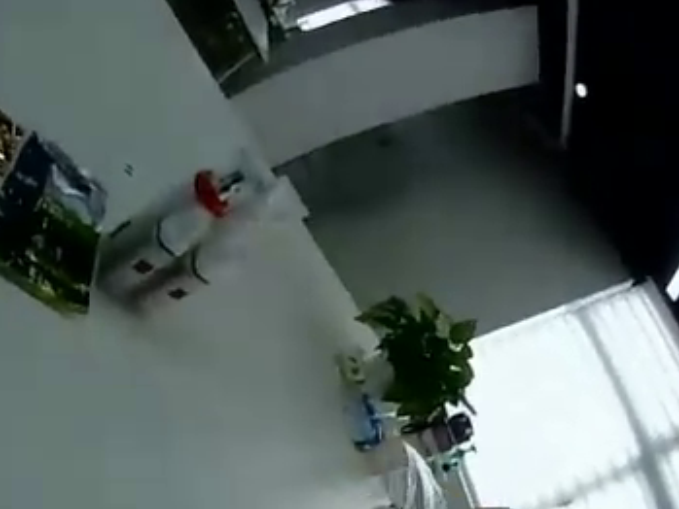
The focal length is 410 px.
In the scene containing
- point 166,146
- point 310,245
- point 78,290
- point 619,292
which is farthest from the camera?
point 619,292

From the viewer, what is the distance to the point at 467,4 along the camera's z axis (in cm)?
241.7

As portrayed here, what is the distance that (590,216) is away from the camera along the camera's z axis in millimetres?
2676

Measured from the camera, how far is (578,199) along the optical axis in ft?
9.156

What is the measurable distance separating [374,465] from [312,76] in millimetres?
2372

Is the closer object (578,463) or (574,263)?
(578,463)

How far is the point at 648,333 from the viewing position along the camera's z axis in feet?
6.883

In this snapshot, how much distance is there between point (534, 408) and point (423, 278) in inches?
44.97

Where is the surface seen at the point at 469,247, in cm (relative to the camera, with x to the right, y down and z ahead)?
(90.8, -6.5, 280.5)

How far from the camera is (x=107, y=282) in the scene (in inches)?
12.80

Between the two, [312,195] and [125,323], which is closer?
[125,323]

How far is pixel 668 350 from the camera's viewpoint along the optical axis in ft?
6.516

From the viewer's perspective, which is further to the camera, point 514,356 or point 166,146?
point 514,356

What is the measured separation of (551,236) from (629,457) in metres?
1.619

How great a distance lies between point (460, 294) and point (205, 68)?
86.28 inches

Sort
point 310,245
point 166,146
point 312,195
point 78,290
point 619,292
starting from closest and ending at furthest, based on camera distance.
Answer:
point 78,290, point 166,146, point 310,245, point 619,292, point 312,195

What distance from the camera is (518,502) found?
1.823m

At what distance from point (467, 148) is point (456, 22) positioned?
1.261 meters

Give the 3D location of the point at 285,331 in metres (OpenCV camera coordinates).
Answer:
(-0.103, 0.141, 0.759)

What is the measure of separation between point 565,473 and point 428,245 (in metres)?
1.788

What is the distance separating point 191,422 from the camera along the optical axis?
0.368m

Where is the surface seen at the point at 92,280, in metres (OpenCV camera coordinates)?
(-0.217, 0.010, 0.314)

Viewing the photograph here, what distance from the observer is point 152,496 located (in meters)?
0.264
